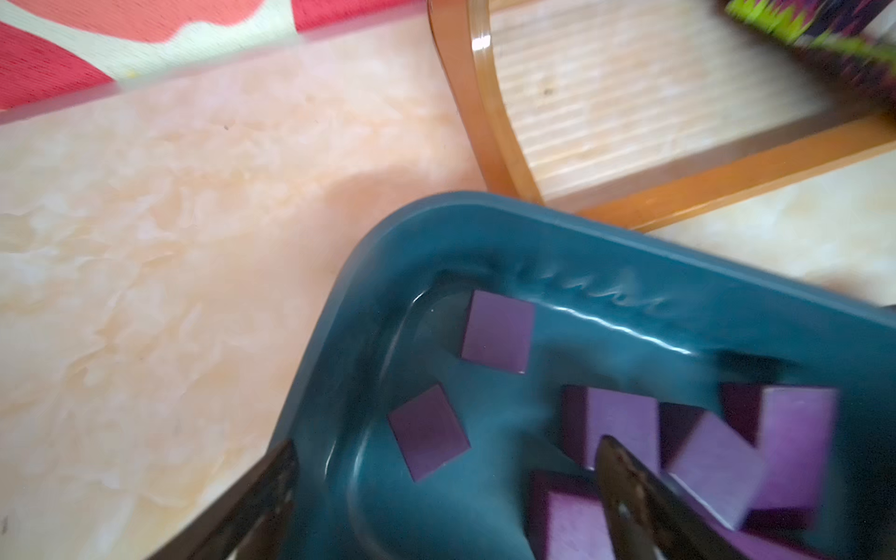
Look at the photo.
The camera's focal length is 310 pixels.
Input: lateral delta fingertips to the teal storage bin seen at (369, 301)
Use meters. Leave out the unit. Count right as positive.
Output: -0.031
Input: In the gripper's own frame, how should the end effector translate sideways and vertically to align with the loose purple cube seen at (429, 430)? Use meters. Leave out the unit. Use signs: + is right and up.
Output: -0.006, -0.038
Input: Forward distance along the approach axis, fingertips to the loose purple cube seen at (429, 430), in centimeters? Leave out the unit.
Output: 3.6
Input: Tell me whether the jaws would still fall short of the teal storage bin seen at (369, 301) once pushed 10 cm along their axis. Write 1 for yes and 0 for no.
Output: 0
